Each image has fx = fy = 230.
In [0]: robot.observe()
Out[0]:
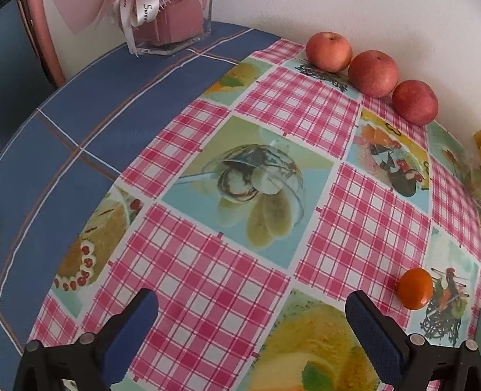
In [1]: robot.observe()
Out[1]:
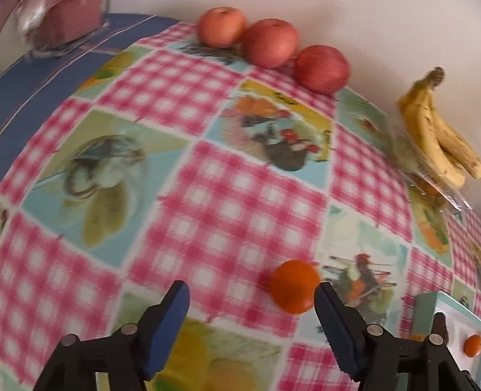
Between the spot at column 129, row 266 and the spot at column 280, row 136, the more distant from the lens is the spot at column 280, row 136.
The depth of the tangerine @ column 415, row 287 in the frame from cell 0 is 12.4cm.
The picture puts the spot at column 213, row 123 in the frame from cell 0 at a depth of 21.6cm.
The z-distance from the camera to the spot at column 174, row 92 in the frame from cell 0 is 24.3cm.
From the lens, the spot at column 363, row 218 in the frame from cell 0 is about 17.6cm away.
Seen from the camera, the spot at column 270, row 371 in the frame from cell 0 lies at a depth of 11.7cm.
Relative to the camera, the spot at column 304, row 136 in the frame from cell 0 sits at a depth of 21.2cm.
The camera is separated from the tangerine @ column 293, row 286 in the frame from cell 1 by 12.3cm.
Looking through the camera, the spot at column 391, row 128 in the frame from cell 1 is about 24.2cm away.
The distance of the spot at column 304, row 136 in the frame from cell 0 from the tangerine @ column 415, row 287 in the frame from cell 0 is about 17.0cm.
